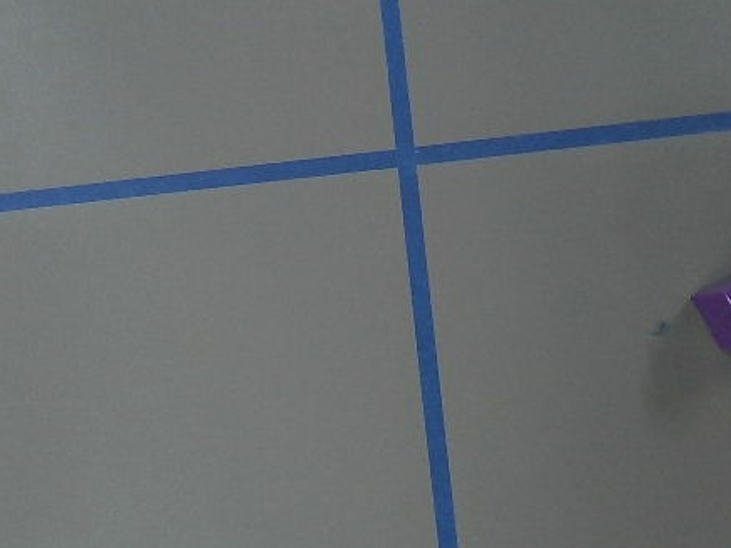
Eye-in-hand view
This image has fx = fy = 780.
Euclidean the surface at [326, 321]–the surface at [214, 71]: 15 centimeters
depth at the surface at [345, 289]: 42 centimeters
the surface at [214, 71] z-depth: 43 centimeters
